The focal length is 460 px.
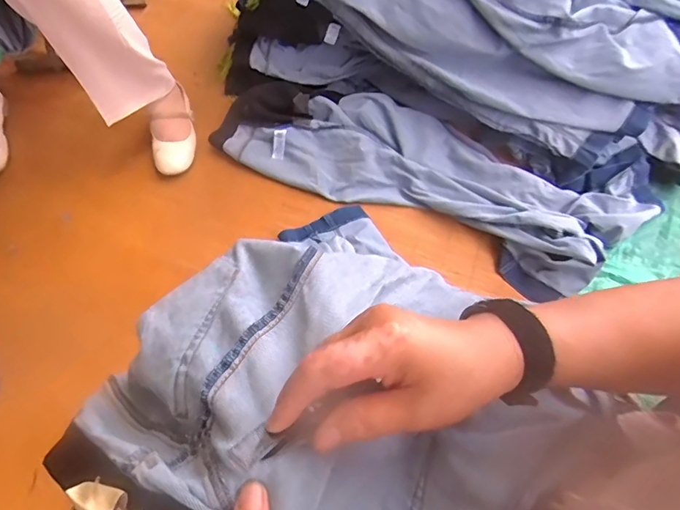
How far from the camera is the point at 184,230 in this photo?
37.74 inches

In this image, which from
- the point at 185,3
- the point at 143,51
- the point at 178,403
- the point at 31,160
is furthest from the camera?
the point at 185,3

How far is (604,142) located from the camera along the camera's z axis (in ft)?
3.142

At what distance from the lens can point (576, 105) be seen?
37.00 inches

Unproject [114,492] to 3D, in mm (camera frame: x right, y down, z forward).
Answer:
(-125, 132, 245)

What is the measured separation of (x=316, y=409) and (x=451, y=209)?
0.758 meters

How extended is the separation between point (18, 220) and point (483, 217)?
96.2 cm

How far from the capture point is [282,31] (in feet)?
3.288

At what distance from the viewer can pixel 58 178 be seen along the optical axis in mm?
957

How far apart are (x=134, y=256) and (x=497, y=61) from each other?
83.0 cm

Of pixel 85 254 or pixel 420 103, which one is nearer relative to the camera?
pixel 85 254

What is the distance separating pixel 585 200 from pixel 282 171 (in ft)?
1.978

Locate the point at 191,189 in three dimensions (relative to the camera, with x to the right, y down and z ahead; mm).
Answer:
(-326, -144, 983)

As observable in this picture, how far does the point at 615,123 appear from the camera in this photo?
0.935m

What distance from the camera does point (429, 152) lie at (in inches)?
40.59

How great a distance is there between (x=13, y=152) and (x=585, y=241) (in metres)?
1.197

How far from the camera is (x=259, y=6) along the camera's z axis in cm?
96.7

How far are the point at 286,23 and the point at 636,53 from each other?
68.7cm

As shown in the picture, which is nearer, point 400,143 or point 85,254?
point 85,254

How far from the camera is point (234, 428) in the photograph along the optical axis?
0.267 meters

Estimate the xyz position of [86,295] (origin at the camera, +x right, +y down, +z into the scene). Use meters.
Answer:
(-0.508, 0.081, 0.882)

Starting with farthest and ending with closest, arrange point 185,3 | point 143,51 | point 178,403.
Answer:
point 185,3, point 143,51, point 178,403

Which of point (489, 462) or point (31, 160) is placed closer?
point (489, 462)
